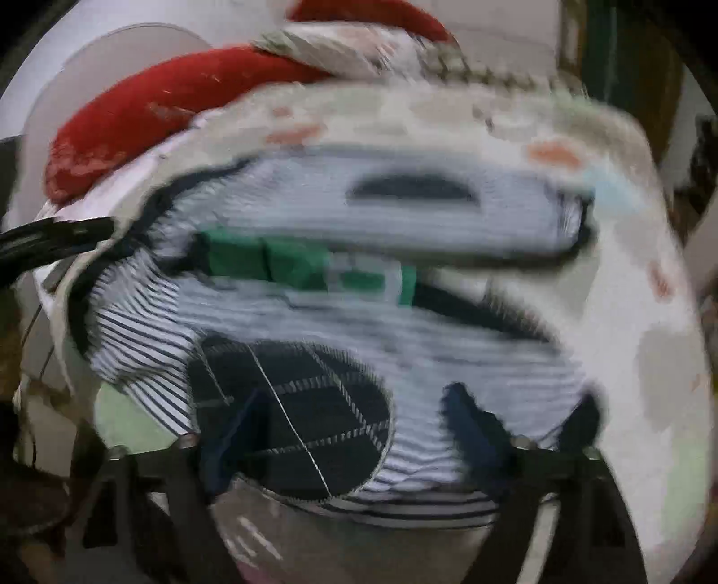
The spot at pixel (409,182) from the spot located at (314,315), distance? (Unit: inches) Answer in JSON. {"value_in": 5.9}
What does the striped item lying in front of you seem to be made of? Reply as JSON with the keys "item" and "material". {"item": "striped item", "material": "fabric"}
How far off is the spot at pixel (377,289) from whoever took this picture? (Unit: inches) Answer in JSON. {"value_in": 6.2}
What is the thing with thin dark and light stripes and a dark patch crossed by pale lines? A piece of clothing
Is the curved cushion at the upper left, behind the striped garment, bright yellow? No, the cushion at the upper left is red.
